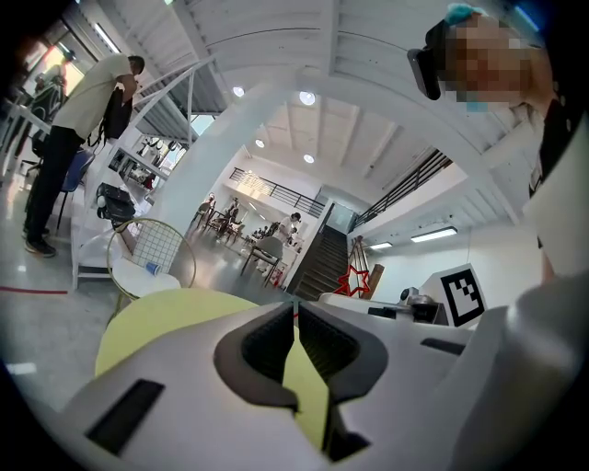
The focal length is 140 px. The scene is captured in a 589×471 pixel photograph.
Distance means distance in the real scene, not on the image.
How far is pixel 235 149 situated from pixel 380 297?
4594 millimetres

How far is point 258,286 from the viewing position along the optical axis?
2124 millimetres

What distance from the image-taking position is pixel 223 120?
2.719ft

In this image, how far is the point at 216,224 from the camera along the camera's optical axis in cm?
402.9

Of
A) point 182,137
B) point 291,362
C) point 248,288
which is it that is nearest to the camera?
point 291,362

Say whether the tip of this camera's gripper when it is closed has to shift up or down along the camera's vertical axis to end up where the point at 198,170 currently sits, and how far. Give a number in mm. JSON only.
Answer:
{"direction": "up", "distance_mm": 501}

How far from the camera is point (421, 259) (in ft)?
8.521

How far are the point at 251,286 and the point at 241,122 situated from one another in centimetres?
206.8

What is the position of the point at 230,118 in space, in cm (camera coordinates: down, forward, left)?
(-89.8, 82.8, 48.9)

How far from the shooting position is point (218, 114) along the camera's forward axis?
3.463ft

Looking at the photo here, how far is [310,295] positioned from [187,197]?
2.551 m

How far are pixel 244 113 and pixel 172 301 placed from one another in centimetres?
128.5

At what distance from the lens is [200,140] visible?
2.642ft

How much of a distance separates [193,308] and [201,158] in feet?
3.124

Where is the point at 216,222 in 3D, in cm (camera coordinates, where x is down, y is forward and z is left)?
(-38.8, 404.5, 243.7)

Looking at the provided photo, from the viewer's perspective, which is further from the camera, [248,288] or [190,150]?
[248,288]

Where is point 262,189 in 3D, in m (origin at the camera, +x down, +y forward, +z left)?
(-1.845, 5.400, 1.265)

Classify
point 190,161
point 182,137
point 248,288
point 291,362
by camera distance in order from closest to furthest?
1. point 291,362
2. point 190,161
3. point 182,137
4. point 248,288

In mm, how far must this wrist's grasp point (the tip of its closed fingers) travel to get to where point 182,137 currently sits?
1737

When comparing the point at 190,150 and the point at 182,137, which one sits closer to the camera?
the point at 190,150

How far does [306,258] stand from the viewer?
8.397 feet

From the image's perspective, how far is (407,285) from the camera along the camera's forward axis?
2689 mm

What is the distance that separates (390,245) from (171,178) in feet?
15.298

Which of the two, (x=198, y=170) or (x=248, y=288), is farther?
(x=248, y=288)

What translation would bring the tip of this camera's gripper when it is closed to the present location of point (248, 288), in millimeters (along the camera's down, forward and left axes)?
(751, 1821, 676)

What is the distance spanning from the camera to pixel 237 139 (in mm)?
952
